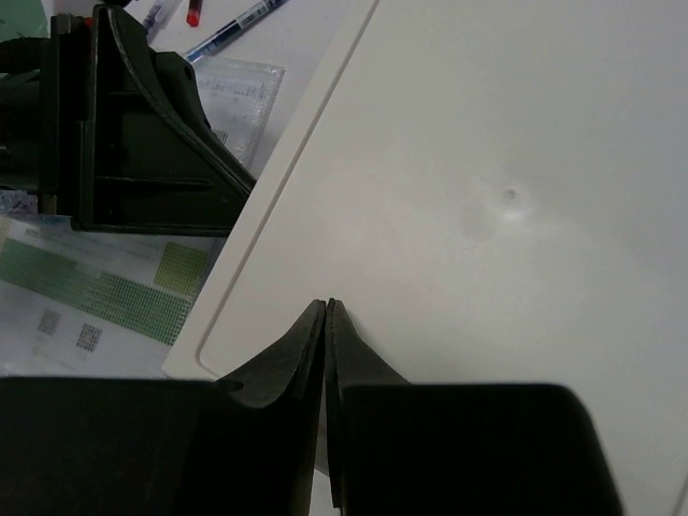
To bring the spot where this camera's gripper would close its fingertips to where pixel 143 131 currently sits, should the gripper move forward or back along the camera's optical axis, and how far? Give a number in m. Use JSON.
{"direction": "forward", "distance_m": 0.047}

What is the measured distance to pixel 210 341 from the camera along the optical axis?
0.16 m

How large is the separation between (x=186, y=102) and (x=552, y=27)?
0.18 meters

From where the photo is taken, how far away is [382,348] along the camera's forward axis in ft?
0.47

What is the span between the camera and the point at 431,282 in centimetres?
14.3

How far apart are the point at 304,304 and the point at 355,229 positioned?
0.108 ft

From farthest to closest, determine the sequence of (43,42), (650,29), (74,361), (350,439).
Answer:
(74,361) > (43,42) > (650,29) > (350,439)

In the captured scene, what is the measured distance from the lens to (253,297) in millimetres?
158

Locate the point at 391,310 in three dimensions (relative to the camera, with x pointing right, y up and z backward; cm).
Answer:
(1.6, -1.6, -14.5)

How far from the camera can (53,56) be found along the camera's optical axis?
7.23 inches

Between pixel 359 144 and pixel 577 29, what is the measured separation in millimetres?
88

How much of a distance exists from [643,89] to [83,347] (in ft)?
1.33

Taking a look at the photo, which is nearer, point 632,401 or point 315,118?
point 632,401

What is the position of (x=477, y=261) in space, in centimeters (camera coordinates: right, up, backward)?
(4.5, 0.1, -14.1)

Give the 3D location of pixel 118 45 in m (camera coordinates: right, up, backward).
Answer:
(-0.100, 0.096, -0.184)

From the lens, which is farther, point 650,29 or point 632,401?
point 650,29

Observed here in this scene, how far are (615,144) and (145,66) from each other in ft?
0.65

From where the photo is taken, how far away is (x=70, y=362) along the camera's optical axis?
0.35m

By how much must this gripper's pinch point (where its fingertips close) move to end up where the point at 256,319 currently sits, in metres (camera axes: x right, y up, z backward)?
(-0.026, -0.004, -0.006)

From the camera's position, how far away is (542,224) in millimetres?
138

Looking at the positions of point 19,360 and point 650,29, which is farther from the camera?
point 19,360

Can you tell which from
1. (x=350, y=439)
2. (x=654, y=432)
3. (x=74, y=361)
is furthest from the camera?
(x=74, y=361)

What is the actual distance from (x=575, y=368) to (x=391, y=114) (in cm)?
10.8

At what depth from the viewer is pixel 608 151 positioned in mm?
138

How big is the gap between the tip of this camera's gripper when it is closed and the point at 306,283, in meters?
0.01

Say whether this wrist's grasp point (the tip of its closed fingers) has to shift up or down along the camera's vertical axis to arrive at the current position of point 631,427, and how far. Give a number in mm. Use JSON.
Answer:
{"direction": "down", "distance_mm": 31}

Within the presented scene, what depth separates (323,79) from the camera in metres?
0.17
